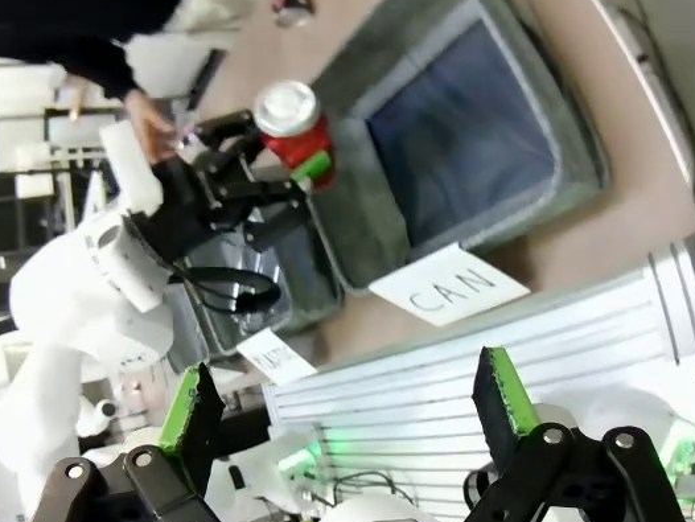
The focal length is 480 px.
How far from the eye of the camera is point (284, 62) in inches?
27.80

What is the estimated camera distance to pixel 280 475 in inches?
38.13

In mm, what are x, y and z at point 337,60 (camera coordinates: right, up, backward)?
(-9, 194, -437)

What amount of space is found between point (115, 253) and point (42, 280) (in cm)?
10.4

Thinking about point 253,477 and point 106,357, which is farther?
point 253,477

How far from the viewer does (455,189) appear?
48.0cm

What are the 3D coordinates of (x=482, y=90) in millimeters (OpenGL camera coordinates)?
(131, 163, -429)

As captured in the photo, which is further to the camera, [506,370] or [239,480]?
[239,480]

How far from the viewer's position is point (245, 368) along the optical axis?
88.5 centimetres

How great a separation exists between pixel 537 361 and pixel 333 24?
49.9cm

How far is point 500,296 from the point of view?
425 mm

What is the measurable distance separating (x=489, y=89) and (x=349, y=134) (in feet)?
0.624

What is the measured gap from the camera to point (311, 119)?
0.368m

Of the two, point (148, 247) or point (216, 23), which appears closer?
point (148, 247)

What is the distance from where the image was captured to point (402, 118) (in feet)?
1.704

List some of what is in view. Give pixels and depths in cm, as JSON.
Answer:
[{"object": "red can", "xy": [293, 120], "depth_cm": 36.4}, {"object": "basket", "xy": [365, 172], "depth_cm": 55.4}]

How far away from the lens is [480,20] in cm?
41.1

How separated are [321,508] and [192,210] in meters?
0.823
